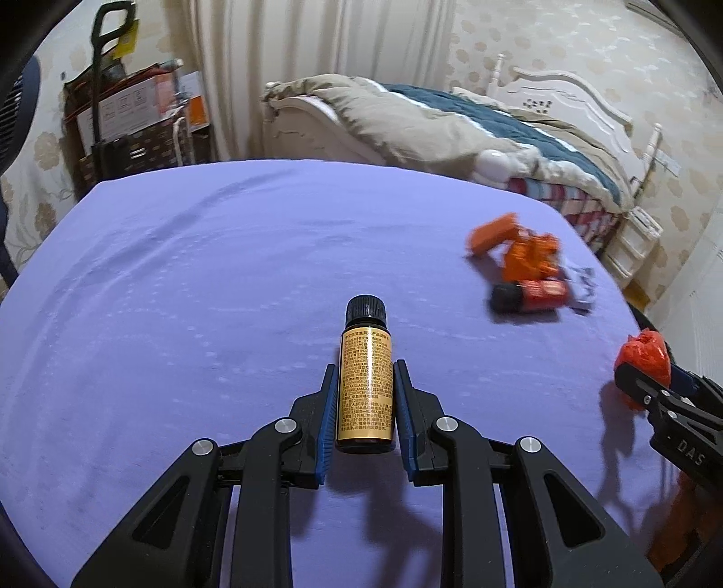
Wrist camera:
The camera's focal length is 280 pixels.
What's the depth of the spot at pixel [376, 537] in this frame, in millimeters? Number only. 87
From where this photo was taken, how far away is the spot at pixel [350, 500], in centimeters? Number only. 9.8
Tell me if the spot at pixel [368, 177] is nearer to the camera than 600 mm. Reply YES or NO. YES
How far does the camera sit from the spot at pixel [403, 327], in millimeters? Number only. 164
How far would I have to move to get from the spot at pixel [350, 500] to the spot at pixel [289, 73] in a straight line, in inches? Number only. 79.7
